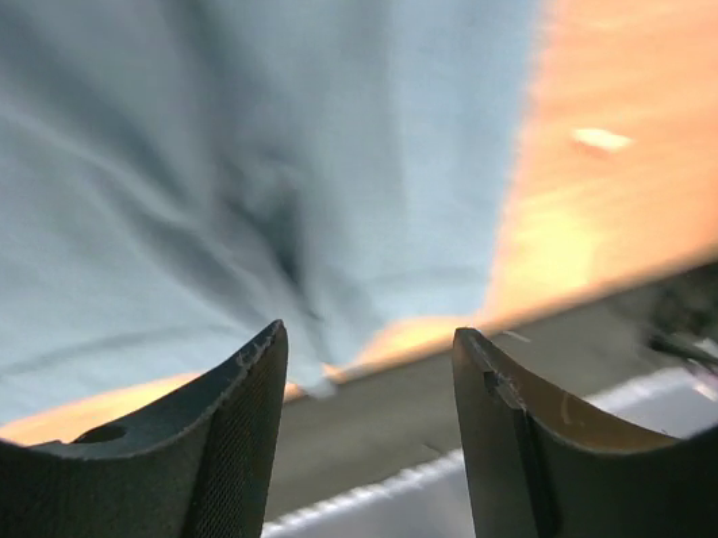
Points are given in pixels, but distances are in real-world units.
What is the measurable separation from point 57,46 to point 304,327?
0.13 metres

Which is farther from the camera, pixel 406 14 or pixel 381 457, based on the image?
pixel 381 457

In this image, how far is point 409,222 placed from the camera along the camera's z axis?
0.20 meters

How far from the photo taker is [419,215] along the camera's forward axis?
199 millimetres

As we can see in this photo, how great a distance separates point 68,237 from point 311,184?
0.07m

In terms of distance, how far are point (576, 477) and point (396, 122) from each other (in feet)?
0.43

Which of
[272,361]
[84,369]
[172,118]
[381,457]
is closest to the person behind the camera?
[272,361]

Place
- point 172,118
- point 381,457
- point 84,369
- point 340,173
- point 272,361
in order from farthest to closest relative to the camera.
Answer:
point 381,457 > point 84,369 > point 340,173 > point 172,118 > point 272,361

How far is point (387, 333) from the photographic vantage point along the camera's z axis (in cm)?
24.0

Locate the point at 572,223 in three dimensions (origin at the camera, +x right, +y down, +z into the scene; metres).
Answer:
(0.095, -0.020, 0.230)

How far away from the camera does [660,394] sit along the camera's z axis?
1.212ft

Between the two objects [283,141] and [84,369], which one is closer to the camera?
[283,141]

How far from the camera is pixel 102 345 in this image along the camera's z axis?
0.19m

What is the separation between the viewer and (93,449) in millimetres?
62

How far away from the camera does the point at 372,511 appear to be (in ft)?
1.20

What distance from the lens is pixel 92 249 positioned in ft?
0.55

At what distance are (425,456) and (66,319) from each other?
0.23 metres

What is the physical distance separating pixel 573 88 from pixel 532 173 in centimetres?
3.5

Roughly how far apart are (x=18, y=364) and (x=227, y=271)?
78 mm

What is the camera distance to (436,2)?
0.15 meters

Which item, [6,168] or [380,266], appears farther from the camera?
[380,266]

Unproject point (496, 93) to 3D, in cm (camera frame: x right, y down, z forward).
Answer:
(4.6, -5.8, 17.4)

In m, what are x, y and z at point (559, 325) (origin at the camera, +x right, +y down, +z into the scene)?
(0.108, 0.030, 0.282)
